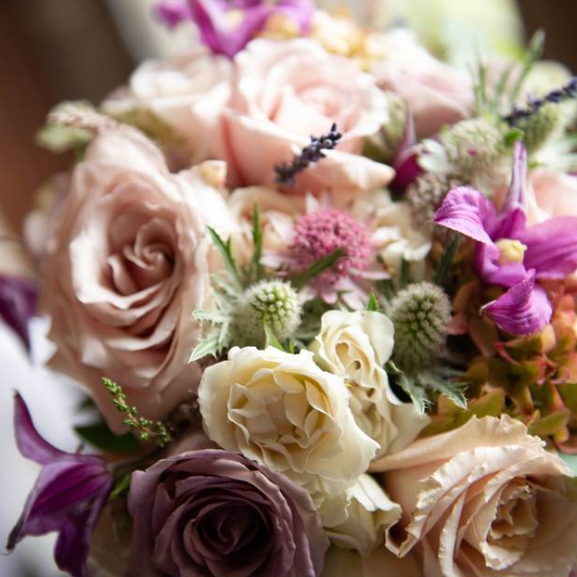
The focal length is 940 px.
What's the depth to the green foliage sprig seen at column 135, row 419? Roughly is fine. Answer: 25 cm
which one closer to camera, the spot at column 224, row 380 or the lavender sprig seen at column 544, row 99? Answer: The spot at column 224, row 380
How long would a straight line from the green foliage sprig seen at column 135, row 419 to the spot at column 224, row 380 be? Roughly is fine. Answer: 3 cm
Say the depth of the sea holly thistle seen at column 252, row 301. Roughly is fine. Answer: 25 cm
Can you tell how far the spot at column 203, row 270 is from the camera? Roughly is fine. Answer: 25 cm
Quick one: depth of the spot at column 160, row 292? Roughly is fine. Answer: 27 cm
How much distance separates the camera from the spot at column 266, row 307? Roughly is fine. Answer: 25 cm
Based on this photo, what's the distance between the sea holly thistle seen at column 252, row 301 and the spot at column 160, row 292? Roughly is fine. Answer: 3 cm
